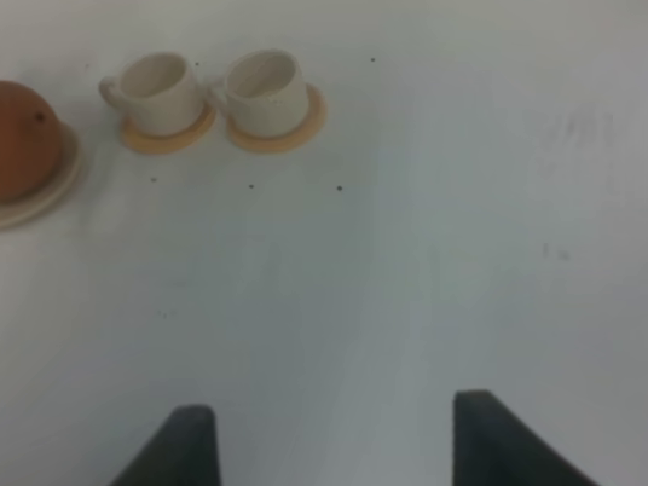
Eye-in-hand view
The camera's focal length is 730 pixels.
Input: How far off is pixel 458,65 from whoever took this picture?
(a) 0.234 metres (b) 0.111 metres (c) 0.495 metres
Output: c
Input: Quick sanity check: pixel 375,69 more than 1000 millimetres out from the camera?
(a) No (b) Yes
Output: a
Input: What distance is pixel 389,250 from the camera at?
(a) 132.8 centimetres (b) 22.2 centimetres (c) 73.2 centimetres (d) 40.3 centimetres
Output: d
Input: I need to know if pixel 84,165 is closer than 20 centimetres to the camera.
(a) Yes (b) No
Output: b
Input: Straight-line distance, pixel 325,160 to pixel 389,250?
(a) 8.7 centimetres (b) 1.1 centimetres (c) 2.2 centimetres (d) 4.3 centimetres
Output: a
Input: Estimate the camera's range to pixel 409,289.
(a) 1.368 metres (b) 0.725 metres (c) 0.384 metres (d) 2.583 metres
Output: c
